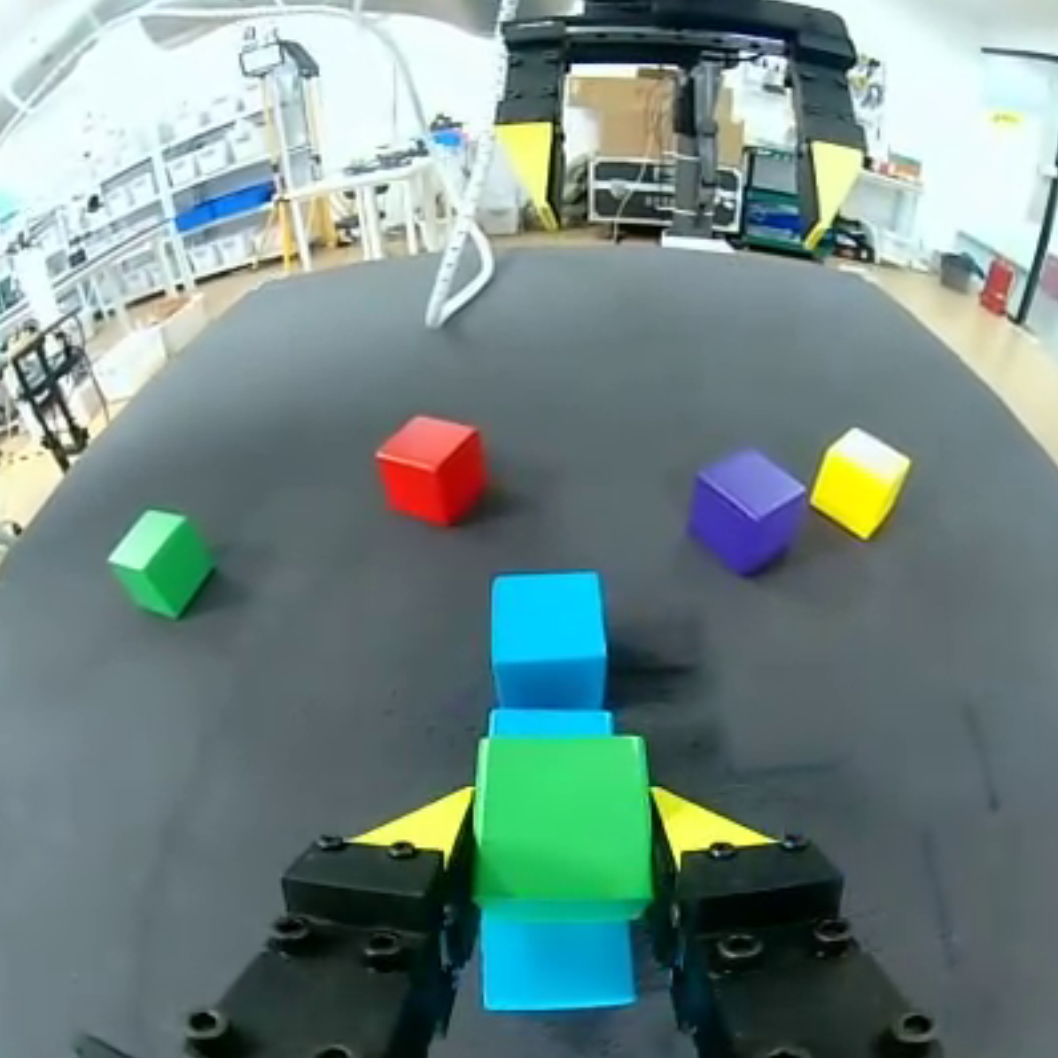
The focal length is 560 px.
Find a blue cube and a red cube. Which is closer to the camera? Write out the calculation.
Blue cube: at (546, 618), depth: about 15.1 cm
Red cube: at (434, 458), depth: about 20.0 cm
Comparison: 15.1 < 20.0
Closer: blue cube
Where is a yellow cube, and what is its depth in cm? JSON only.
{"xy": [859, 479], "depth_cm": 20.4}
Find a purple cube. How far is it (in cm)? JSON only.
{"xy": [745, 503], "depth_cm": 18.5}
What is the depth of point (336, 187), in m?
1.510
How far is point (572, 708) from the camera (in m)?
0.159
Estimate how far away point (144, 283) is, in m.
3.056
